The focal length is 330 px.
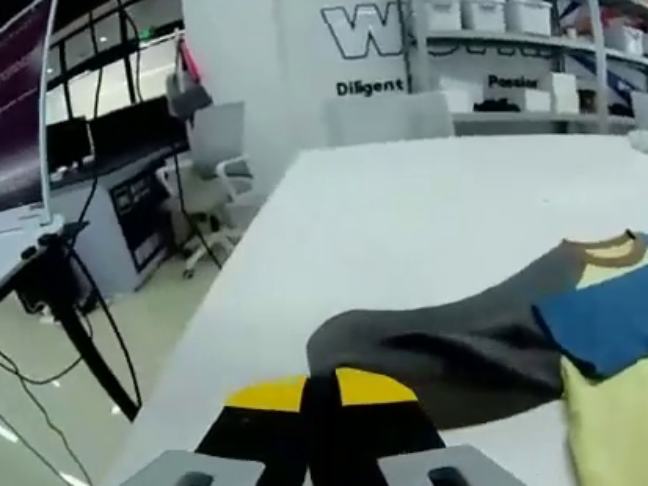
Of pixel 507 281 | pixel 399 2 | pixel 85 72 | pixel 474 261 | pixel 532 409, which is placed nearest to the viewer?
pixel 532 409

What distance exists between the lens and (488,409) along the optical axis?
17.7 centimetres

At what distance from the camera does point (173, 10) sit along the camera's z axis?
8.149ft

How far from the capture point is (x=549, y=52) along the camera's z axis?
213.0 cm

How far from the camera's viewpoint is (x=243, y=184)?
196.9 centimetres

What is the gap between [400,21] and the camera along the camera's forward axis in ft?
7.104

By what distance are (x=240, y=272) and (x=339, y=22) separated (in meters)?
2.546

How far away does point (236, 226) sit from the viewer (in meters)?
2.287

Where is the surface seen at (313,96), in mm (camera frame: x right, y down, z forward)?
(-85, -1162, 2466)

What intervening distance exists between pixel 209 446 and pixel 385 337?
19.8 centimetres

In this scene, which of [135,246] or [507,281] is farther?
[135,246]

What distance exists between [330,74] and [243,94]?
704 millimetres

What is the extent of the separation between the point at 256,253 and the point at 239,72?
2229 mm

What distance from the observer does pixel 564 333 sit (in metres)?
0.203

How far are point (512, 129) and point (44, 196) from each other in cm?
287.5

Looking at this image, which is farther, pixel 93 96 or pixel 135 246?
pixel 93 96

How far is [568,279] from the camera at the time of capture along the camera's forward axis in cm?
26.7

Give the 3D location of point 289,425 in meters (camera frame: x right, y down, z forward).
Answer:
(-0.009, 0.047, 0.076)

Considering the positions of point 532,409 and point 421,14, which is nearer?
point 532,409

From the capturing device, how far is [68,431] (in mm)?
903

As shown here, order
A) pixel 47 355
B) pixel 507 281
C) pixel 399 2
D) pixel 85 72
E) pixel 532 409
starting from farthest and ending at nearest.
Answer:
pixel 85 72, pixel 399 2, pixel 47 355, pixel 507 281, pixel 532 409

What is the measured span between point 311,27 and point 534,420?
9.052 feet

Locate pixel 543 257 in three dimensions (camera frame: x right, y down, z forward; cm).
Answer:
(24.2, 2.0, 31.0)
